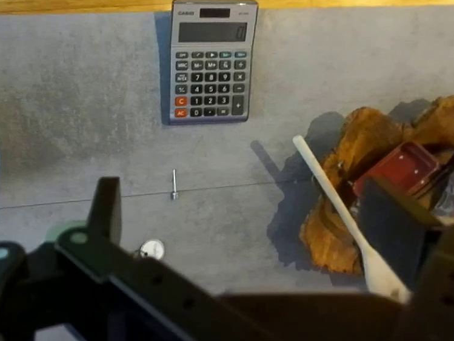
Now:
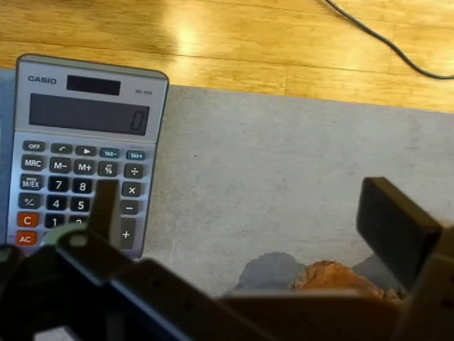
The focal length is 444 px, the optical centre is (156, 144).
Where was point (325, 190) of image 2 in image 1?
[359, 67]
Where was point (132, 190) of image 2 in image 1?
[240, 76]
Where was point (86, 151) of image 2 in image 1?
[211, 55]
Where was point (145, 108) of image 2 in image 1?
[244, 24]
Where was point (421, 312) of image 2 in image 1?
on the gripper
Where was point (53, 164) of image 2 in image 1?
[193, 65]
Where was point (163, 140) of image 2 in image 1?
[255, 44]
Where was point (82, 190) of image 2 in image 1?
[211, 79]
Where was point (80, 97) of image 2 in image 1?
[207, 21]
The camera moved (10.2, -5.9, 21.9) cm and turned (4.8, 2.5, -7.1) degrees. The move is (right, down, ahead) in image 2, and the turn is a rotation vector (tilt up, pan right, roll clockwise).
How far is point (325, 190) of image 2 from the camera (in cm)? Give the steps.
In image 1: (359, 67)
Lens distortion: small
With the camera's turn undone = (359, 67) rotated by (-4.8, -2.5, 7.1) degrees = (340, 130)
Disparity in y = 130 − 190 = -60 px
Pixels from centre = 130 − 144 = -14 px
Depth = (focal length × move down − pixels from centre × move ahead) ÷ disparity = (444 × (-5.9) − (-14) × 21.9) ÷ (-60) = (-2619.6 − (-306.6)) ÷ (-60) = -2313 ÷ (-60) = 38.5 cm
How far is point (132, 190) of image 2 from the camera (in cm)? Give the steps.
In image 1: (240, 76)
Lens distortion: small
With the camera's turn undone = (240, 76) rotated by (-4.8, -2.5, 7.1) degrees = (225, 123)
Disparity in x = 225 − 132 = 93 px
Pixels from centre = 225 − 156 = 69 px
Depth = (focal length × move right − pixels from centre × move ahead) ÷ disparity = (444 × 10.2 − 69 × 21.9) ÷ 93 = (4528.8 − 1511.1) ÷ 93 = 3017.7 ÷ 93 = 32.4 cm
